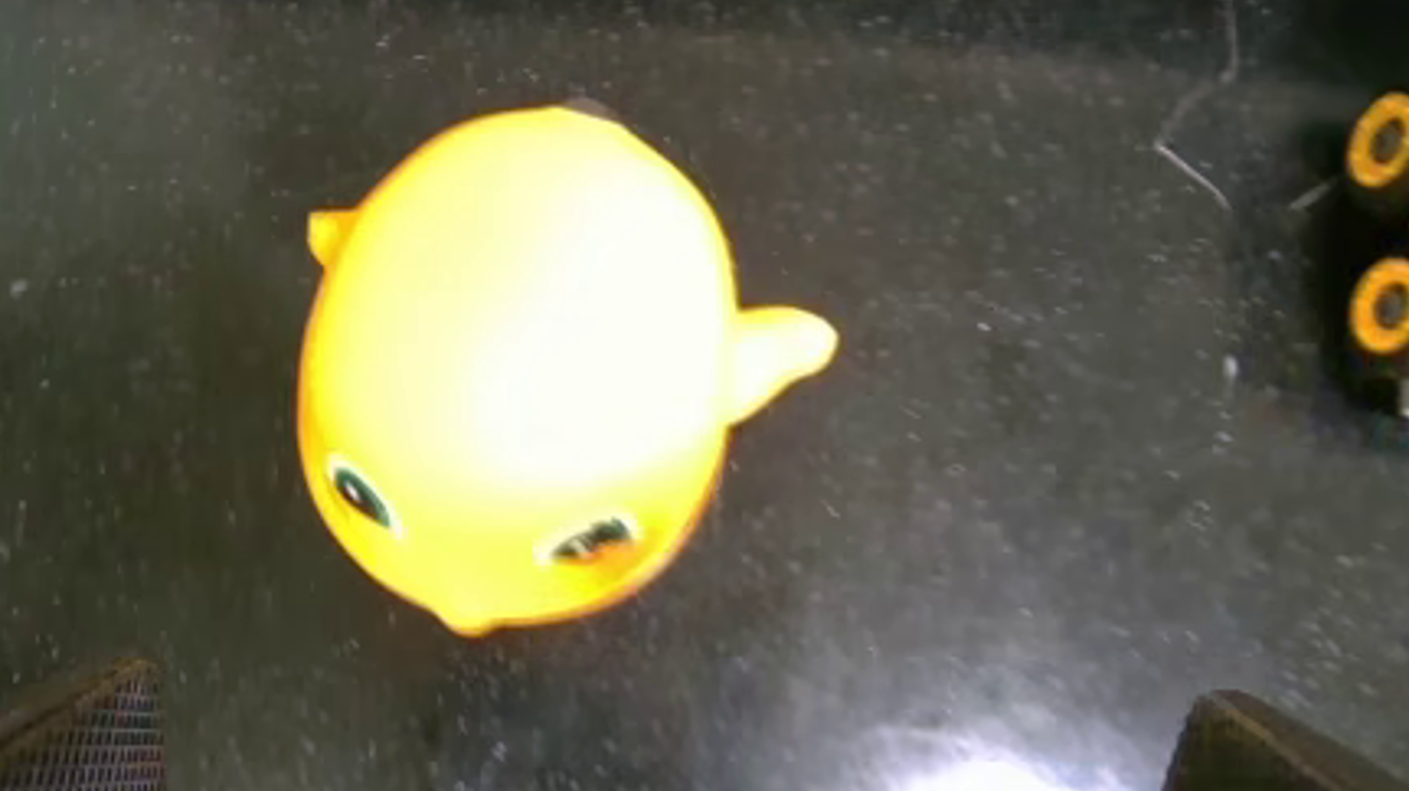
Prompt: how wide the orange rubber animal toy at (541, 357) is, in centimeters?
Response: Approximately 6.4 cm.

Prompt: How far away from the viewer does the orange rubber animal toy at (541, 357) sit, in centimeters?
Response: It's roughly 12.3 cm from the lens.

